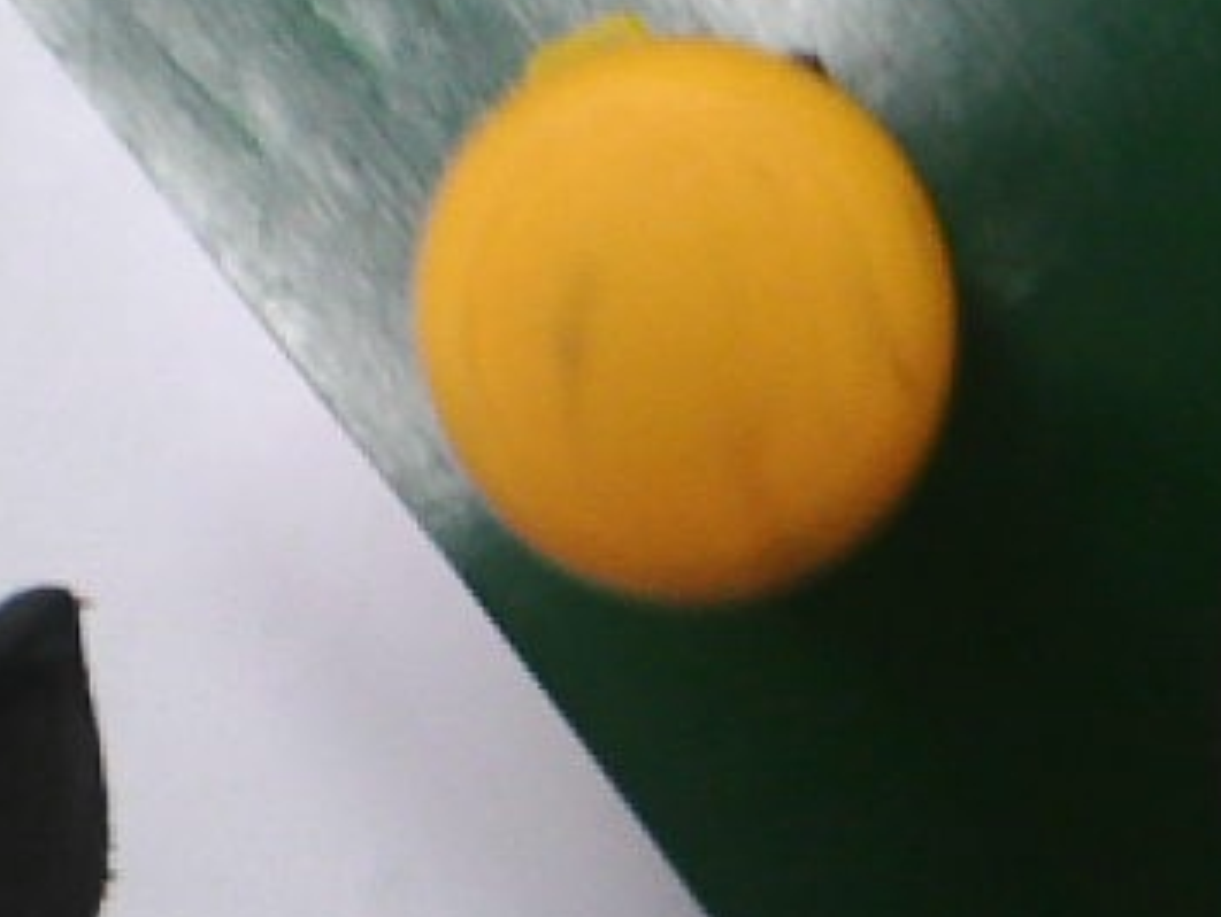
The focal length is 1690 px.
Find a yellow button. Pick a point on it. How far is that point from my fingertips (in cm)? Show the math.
Where the fingertips would meet: at (684, 702), depth ≈ 11.7 cm
Yellow button: at (688, 308), depth ≈ 10.0 cm
Forward = object depth - fingertip depth = 10.0 - 11.7 = -1.7 cm
Right of the fingertips ≈ 0.0 cm
Down from the fingertips ≈ -2.8 cm
Distance = √(forward² + right² + down²) = √((-1.7)² + 0.0² + (-2.8)²) = 3.3 cm
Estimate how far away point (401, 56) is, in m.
0.19
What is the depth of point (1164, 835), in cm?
18.9
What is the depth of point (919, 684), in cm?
19.1
